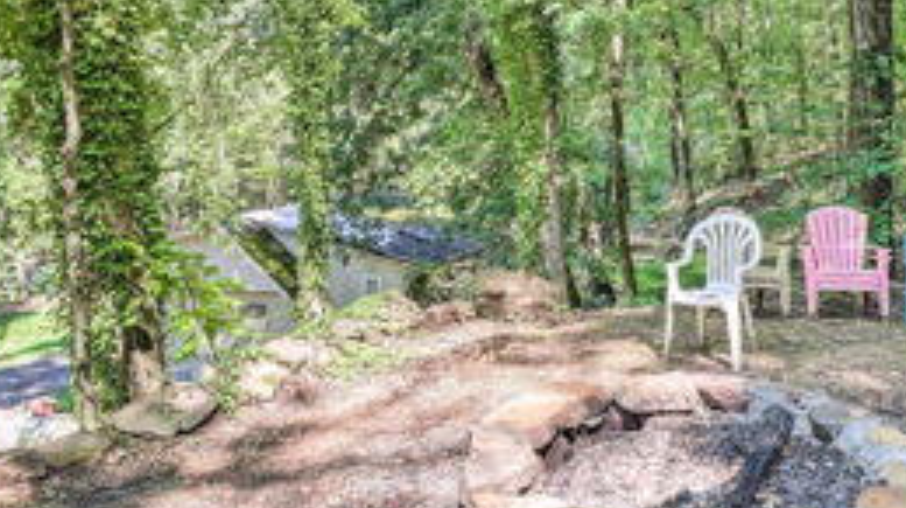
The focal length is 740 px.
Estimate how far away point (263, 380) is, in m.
3.983
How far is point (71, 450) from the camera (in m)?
3.237
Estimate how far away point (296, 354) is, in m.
4.334
